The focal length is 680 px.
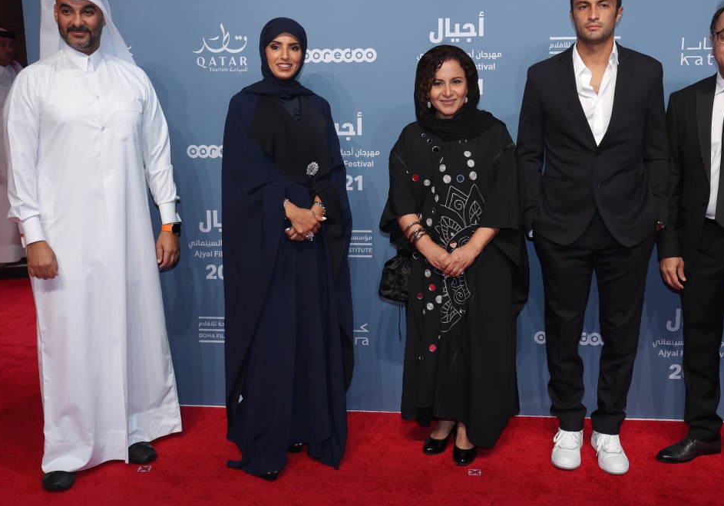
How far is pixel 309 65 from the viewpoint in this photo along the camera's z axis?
3505 millimetres

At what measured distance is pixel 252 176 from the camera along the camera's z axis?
9.87ft

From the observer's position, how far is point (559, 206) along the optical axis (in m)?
2.94

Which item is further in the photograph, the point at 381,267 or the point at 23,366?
the point at 23,366

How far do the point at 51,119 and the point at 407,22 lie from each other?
173 centimetres

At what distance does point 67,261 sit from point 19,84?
0.79 metres

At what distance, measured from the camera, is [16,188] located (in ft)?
9.75

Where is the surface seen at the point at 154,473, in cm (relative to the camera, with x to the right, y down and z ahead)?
(-96, 102, 323)

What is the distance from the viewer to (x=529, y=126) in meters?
3.01

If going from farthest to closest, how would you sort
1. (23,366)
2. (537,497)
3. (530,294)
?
1. (23,366)
2. (530,294)
3. (537,497)

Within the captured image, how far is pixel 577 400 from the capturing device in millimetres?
3172

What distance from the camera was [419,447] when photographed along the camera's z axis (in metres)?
3.39

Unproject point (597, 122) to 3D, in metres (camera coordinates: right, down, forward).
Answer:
(1.02, -0.57, 2.87)

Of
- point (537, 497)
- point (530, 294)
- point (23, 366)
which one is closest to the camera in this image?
point (537, 497)

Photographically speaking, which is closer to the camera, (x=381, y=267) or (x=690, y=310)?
(x=690, y=310)

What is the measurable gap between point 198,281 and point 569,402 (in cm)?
207

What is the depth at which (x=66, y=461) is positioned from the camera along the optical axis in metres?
3.19

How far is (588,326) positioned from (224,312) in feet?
6.40

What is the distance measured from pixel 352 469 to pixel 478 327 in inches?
35.1

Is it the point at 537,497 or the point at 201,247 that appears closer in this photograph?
the point at 537,497

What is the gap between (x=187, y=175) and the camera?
3720 mm

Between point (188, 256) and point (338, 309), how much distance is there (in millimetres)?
1021

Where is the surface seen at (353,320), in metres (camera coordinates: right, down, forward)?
(-0.04, 0.35, 3.59)
